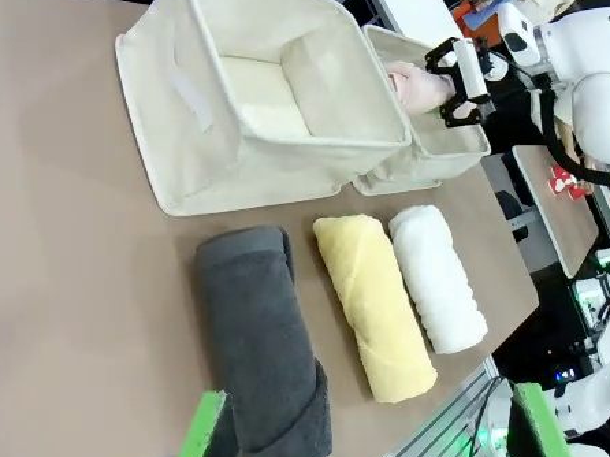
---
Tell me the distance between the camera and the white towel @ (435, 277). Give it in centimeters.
66.2
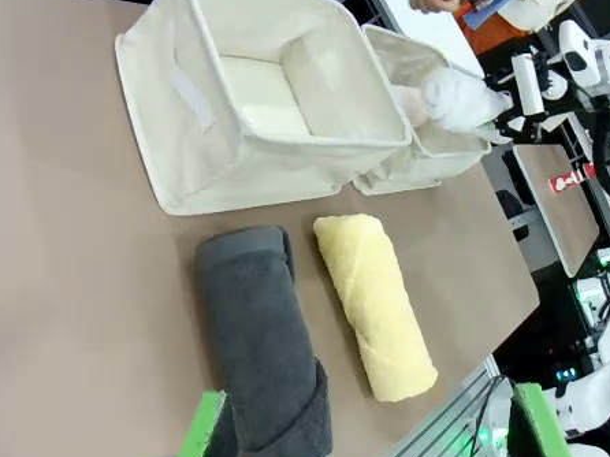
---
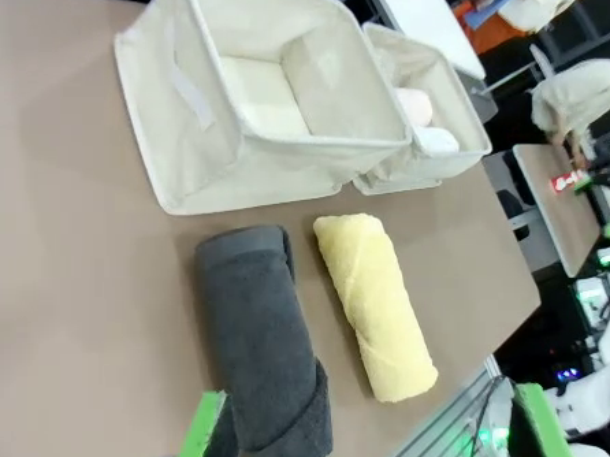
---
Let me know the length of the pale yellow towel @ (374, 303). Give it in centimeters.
21.5
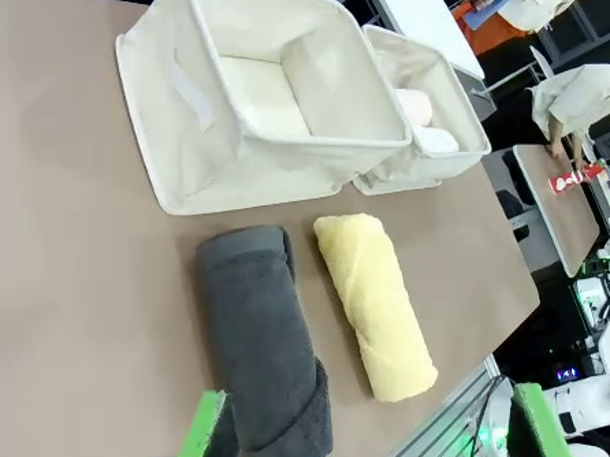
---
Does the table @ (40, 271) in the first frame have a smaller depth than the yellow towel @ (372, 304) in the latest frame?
yes
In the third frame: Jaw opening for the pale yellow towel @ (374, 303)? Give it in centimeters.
7.6
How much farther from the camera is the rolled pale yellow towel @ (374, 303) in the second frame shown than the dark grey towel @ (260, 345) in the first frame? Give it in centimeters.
15.1
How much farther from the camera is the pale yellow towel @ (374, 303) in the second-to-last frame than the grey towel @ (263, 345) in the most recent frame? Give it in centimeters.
14.9
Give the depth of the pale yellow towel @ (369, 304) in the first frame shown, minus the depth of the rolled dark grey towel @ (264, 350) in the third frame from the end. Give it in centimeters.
15.1
